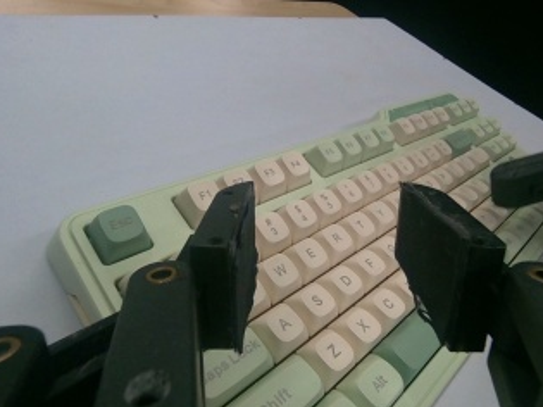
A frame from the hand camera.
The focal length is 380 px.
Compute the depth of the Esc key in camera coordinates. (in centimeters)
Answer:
13.8
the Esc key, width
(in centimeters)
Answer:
2.0
